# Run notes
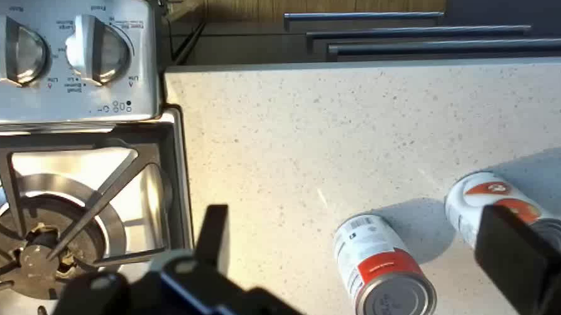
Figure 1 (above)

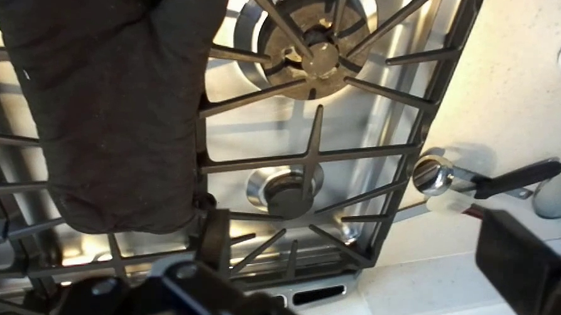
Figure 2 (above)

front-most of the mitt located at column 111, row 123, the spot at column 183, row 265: spot at column 183, row 265
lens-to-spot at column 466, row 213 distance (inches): 29.7
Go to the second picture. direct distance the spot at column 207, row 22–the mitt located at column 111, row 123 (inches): 5.0
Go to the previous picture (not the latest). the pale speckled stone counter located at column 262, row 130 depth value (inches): 17.9
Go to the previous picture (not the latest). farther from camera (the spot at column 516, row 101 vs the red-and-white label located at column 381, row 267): spot at column 516, row 101
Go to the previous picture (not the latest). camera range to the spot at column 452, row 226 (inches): 20.3
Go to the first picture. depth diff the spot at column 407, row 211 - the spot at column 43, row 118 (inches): 4.2
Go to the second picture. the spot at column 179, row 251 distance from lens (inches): 24.8
